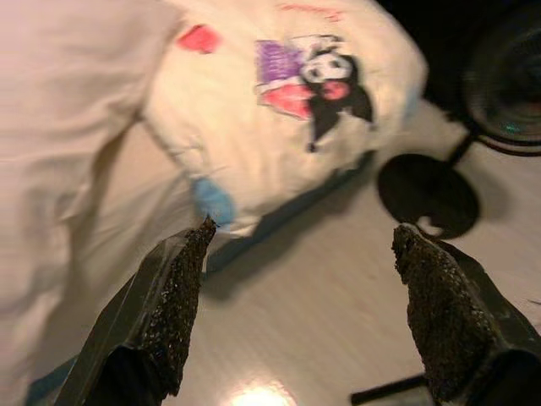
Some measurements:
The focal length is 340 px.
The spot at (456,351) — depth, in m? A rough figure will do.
It's roughly 0.08 metres from the lens.
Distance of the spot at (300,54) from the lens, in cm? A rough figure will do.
Approximately 60 centimetres.
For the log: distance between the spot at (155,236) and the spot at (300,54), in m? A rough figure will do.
About 0.39 metres, straight-line.
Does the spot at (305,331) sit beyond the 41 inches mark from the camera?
No.
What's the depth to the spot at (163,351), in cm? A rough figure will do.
I'd say 7 centimetres.
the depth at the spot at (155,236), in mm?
Somewhere near 501 millimetres.
